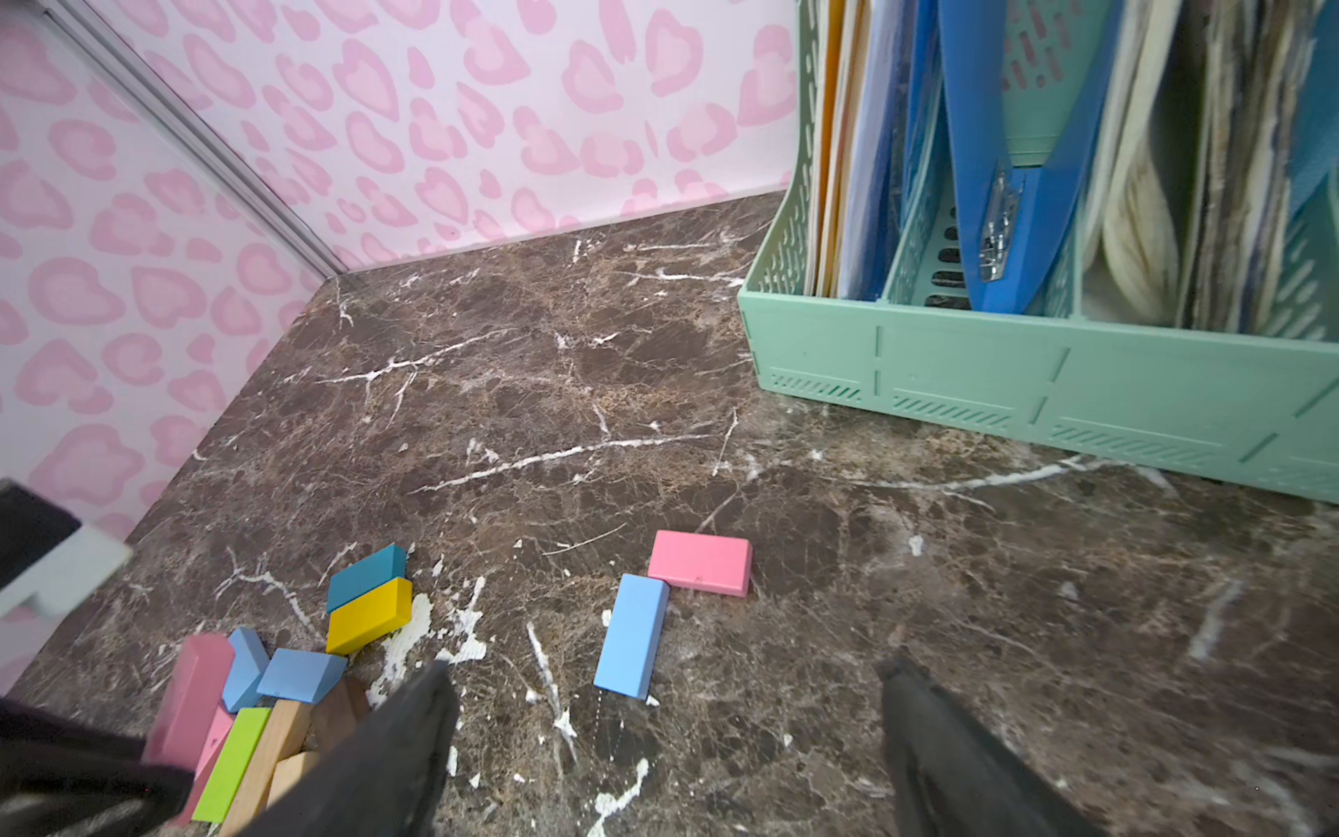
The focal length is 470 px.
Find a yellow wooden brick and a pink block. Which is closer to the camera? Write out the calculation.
Yellow wooden brick: pixel (374, 614), depth ~ 34.6 cm
Pink block: pixel (699, 562), depth ~ 28.5 cm
Comparison: 28.5 < 34.6
Closer to the camera: pink block
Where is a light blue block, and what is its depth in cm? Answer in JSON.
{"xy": [248, 652], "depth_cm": 36.8}
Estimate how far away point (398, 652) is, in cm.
34.1
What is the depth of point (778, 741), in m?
0.238
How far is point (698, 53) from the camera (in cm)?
43.8
